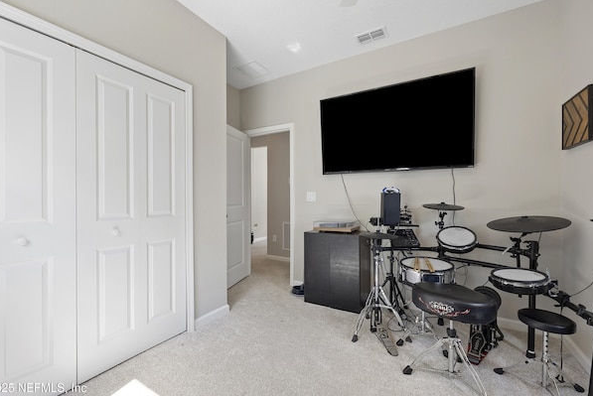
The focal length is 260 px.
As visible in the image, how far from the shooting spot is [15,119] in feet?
4.51

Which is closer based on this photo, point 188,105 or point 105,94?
point 105,94

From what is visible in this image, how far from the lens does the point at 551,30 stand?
2205 mm

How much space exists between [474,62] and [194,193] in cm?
290

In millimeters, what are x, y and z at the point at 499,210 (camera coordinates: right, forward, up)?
(1852, 2409, -117)

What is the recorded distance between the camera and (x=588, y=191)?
1808 mm

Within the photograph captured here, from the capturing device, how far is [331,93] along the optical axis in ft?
10.6

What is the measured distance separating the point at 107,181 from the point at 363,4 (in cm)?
248

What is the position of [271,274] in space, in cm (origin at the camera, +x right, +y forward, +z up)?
(-39, 408, -118)

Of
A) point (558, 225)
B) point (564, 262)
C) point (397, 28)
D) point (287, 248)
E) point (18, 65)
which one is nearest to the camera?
point (18, 65)

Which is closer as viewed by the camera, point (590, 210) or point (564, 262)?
point (590, 210)

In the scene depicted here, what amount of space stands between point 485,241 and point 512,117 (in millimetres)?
1151

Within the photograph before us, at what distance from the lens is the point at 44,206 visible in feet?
4.88

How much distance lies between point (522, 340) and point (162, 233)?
3.07m

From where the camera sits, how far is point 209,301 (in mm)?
2519

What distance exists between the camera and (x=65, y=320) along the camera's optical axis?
62.1 inches

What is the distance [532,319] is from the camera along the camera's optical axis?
1.54 m

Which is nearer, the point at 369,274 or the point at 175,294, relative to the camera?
the point at 175,294

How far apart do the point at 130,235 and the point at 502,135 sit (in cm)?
322

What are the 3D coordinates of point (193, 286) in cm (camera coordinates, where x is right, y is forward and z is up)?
(-92, 235, -79)

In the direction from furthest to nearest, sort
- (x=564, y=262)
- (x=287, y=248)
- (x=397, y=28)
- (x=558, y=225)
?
(x=287, y=248), (x=397, y=28), (x=564, y=262), (x=558, y=225)

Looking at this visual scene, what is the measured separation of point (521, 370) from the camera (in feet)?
5.86

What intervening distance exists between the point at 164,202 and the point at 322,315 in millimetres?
1828
